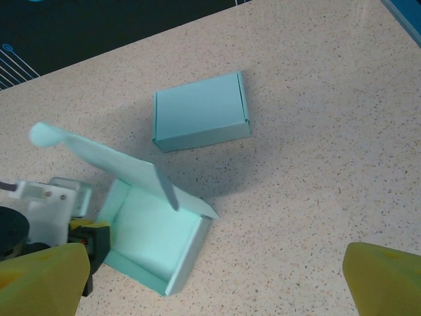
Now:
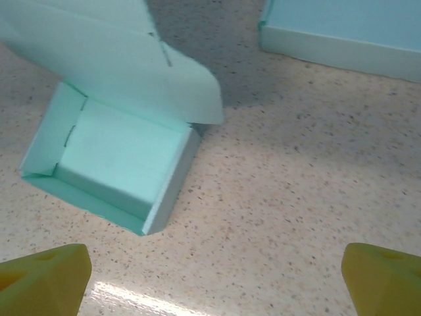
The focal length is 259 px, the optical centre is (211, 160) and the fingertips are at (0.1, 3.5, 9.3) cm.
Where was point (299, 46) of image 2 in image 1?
[180, 142]
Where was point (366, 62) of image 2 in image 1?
[218, 137]
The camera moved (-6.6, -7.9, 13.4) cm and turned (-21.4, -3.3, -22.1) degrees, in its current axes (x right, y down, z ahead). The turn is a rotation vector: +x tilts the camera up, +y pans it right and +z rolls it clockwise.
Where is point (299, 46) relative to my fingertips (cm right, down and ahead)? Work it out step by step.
Match in image 1: (180, 142)
Lens distortion: small
Without the rotation = (180, 142) rotated by (21.4, 3.3, 22.1) degrees = (222, 31)
Shift in x = 222 - 299 = -77 px
Pixels from centre = 222 - 211 = 11 px
Depth = (focal length * move right - pixels from centre * move ahead) / shift = (259 * (-6.6) - 11 * 13.4) / (-77) = (-1709.4 - 147.4) / (-77) = -1856.8 / (-77) = 24.1 cm
Right of the camera: about 8.3 cm
Down from the camera: about -10.8 cm
From the fingertips = (right, down, depth) - fingertips = (8.3, -10.8, 24.1) - (0.1, 3.5, 9.3) = (8.2, -14.3, 14.8) cm
Would closing now pinch that exact spot? no
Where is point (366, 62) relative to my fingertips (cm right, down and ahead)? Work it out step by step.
Match in image 1: (218, 137)
Lens distortion: small
Without the rotation = (218, 137) rotated by (21.4, 3.3, 22.1) degrees = (263, 42)
Shift in x = 263 - 366 = -103 px
Pixels from centre = 263 - 211 = 52 px
Depth = (focal length * move right - pixels from centre * move ahead) / shift = (259 * (-6.6) - 52 * 13.4) / (-103) = (-1709.4 - 696.8) / (-103) = -2406.2 / (-103) = 23.4 cm
Right of the camera: about 14.3 cm
Down from the camera: about -9.0 cm
From the fingertips = (right, down, depth) - fingertips = (14.3, -9.0, 23.4) - (0.1, 3.5, 9.3) = (14.2, -12.5, 14.1) cm
Would closing now pinch that exact spot? no
